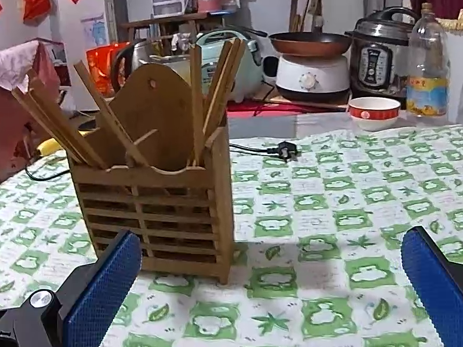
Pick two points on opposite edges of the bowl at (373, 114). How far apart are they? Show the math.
Physical span ≈ 11.2 cm
Opposite edges: (349, 114), (399, 114)
Apparent span = 399 - 349 = 50 px
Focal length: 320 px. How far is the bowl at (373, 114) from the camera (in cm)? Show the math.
Depth = focal length * physical span / apparent span = 320 * 11.2 / 50 = 71.7 cm
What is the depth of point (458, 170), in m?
0.461
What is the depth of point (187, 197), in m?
0.254
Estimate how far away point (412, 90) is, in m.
0.715
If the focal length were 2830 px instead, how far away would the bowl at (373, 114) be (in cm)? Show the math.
Depth = focal length * physical span / apparent span = 2830 * 11.2 / 50 = 633.9 cm
